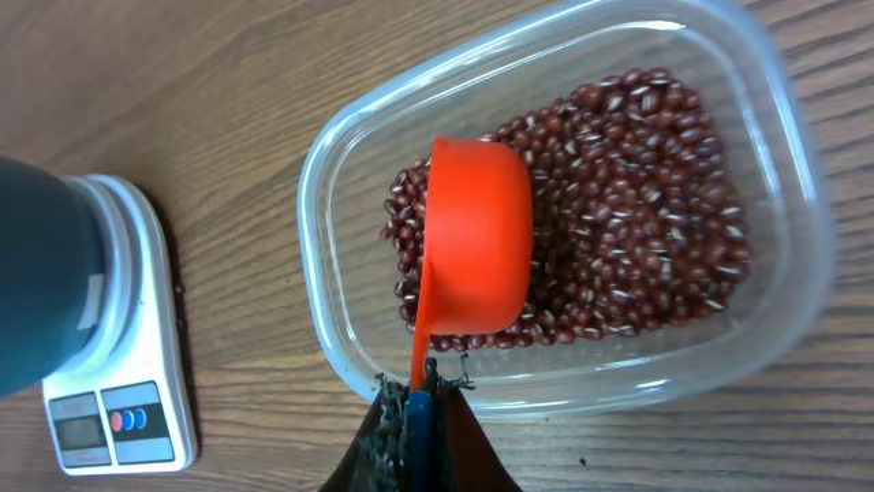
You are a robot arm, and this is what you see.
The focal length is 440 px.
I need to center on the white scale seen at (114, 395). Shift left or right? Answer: left
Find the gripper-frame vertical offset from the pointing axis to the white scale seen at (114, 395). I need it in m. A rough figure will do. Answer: down 0.16
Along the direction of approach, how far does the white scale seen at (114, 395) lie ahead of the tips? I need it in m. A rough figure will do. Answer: 0.17
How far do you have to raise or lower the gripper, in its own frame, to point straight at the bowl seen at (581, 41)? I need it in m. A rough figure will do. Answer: up 0.07
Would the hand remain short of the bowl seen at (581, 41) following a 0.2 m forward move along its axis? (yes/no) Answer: No
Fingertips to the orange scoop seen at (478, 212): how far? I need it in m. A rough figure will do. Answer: 0.05
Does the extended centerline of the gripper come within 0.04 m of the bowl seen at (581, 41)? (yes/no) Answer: No
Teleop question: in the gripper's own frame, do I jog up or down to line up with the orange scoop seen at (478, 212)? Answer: up
